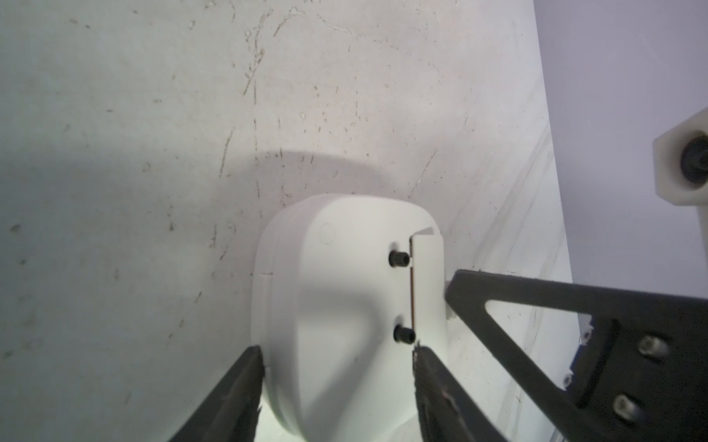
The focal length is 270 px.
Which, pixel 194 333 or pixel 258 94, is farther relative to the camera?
pixel 258 94

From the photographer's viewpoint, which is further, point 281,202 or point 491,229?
point 491,229

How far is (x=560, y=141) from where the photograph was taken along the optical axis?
46.9 cm

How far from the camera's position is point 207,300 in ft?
0.341

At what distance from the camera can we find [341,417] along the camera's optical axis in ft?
0.313

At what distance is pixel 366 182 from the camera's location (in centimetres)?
16.2

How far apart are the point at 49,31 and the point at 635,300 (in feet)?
0.697

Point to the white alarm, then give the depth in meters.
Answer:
(339, 306), 0.097 meters

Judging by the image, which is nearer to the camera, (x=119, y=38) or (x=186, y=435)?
(x=186, y=435)

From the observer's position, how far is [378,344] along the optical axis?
10.8 cm

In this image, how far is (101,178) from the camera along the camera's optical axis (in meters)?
0.085

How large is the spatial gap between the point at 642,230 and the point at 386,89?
0.493m

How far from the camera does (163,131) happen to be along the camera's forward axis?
9.6cm

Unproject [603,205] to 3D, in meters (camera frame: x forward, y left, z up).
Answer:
(0.449, -0.400, 0.024)

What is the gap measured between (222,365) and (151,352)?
0.026 m

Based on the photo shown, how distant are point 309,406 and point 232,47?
137mm

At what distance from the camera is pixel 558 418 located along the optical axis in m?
0.104

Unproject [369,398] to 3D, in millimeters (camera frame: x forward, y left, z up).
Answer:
(104, -6, -63)
